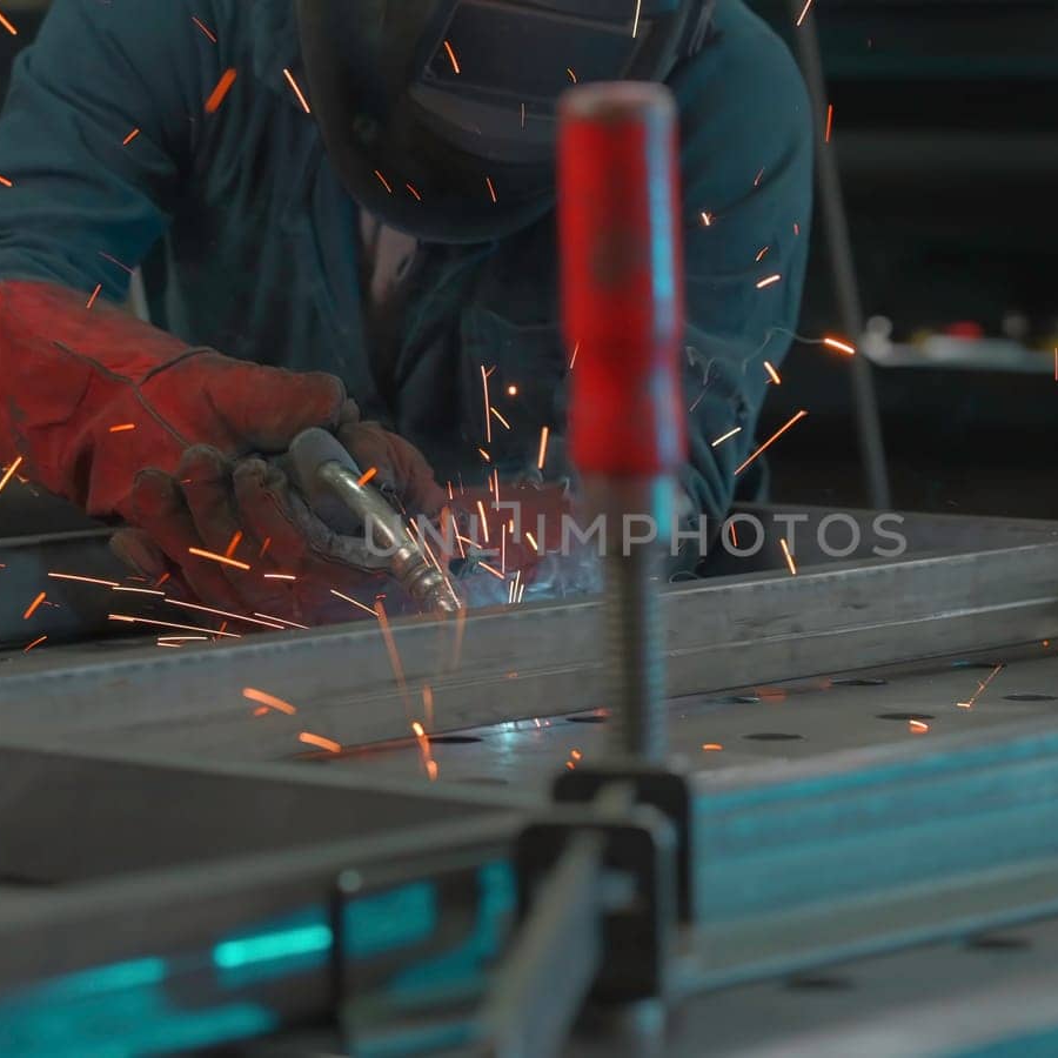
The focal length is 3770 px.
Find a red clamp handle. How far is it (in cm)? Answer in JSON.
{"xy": [622, 278], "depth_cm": 134.9}
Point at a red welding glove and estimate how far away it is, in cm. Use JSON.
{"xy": [156, 432], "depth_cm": 216.6}
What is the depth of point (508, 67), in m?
2.27
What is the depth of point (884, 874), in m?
1.48
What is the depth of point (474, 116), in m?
2.29
